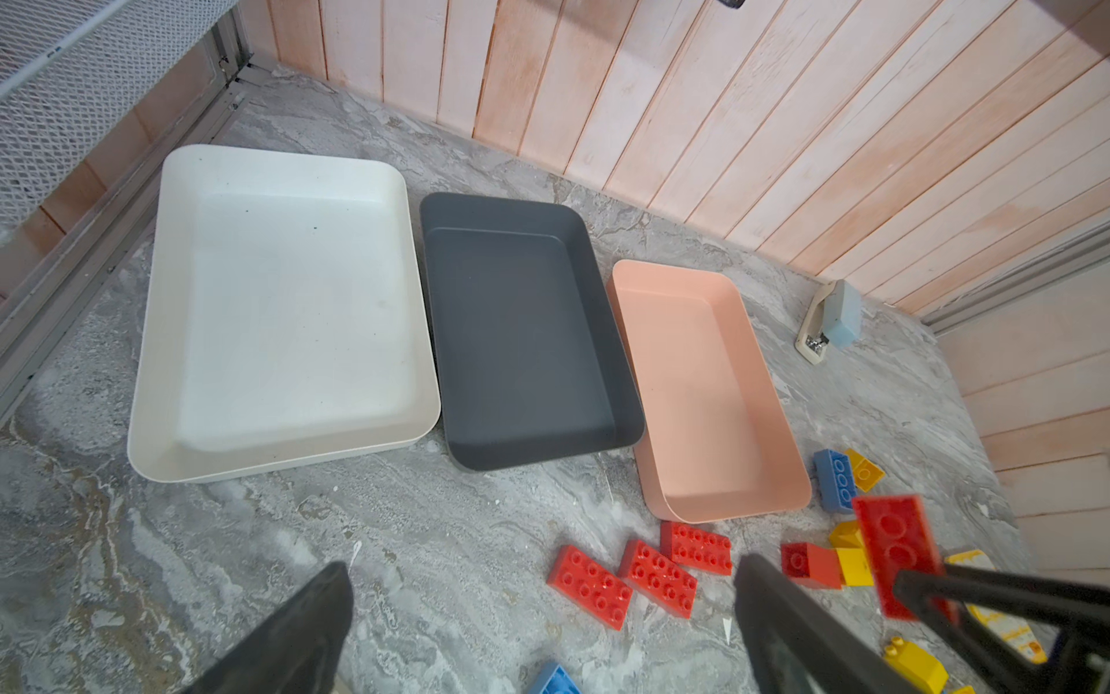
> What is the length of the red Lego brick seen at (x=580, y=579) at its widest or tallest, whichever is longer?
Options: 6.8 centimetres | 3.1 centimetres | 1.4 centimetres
6.8 centimetres
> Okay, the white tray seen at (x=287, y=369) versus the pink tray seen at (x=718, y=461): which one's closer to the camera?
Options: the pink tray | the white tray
the white tray
